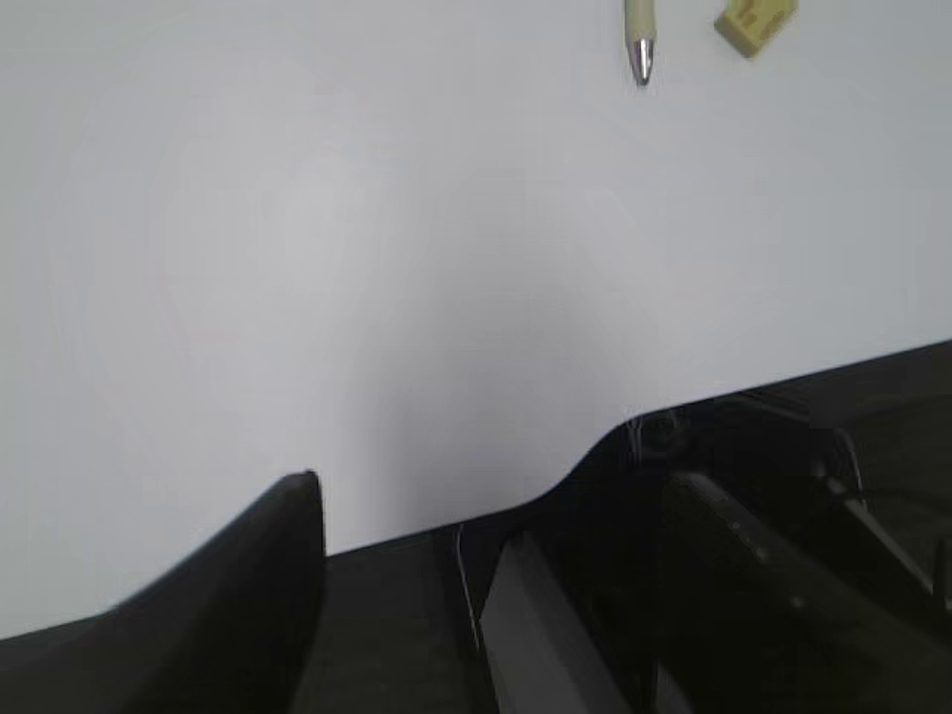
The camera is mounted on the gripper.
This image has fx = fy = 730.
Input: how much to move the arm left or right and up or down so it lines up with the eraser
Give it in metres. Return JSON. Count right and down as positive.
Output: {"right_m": 0.105, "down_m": -0.081}
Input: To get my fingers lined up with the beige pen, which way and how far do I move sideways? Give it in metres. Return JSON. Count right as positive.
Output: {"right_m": 0.062}
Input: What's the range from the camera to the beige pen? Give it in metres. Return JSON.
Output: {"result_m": 0.294}
